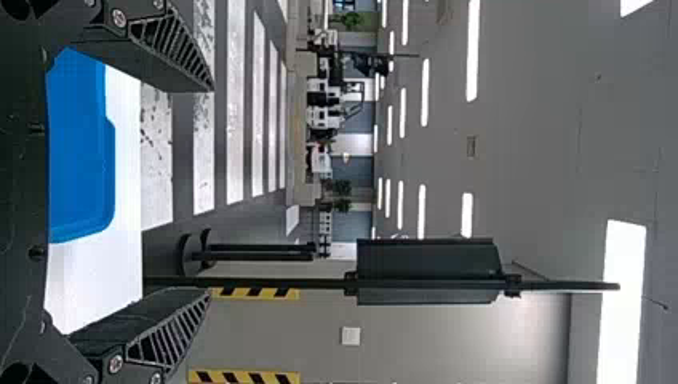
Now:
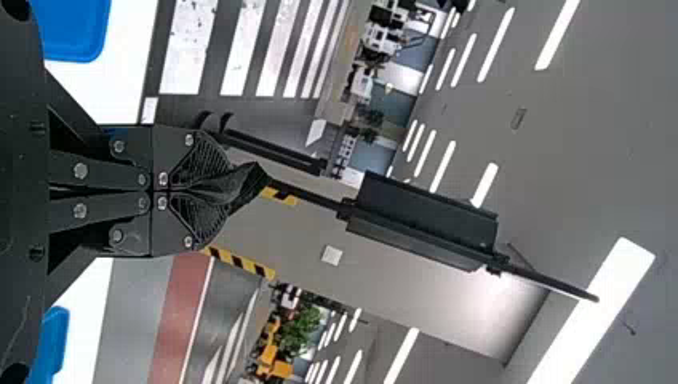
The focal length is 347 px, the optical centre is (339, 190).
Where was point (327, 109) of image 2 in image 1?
[296, 194]
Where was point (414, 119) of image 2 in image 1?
[379, 177]
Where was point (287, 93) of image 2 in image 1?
[255, 192]
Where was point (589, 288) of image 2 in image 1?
[605, 278]
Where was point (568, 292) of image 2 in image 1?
[588, 288]
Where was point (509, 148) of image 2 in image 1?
[474, 175]
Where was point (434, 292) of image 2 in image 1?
[463, 336]
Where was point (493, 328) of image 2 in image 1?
[536, 351]
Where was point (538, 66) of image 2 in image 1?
[468, 98]
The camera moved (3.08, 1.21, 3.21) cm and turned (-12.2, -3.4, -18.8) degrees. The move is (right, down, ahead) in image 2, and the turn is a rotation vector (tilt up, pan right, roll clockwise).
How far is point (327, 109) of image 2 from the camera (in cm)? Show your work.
Same point in image 1: (296, 194)
Lens distortion: small
With the camera's turn undone = (296, 194) rotated by (12.2, 3.4, 18.8) degrees = (329, 110)
Parallax in x = 329 − 327 = 2 px, too small to triangulate
Depth ≈ 655.3 cm
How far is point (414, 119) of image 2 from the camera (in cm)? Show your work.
Same point in image 1: (379, 177)
Lens distortion: small
With the camera's turn undone = (379, 177) rotated by (12.2, 3.4, 18.8) degrees = (416, 120)
Parallax in x = 416 − 414 = 2 px, too small to triangulate
Depth ≈ 1092.4 cm
